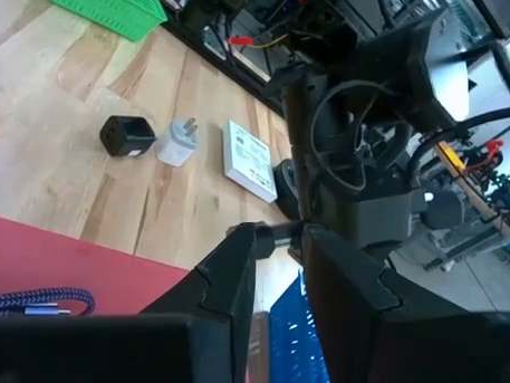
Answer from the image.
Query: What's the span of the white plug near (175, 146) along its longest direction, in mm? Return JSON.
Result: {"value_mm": 55}
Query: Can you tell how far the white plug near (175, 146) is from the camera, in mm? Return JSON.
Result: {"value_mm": 392}
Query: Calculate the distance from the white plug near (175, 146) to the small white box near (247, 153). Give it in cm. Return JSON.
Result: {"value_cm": 14.3}
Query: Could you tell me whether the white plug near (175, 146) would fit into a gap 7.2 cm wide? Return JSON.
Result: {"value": true}
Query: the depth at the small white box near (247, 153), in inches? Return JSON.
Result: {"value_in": 20.2}
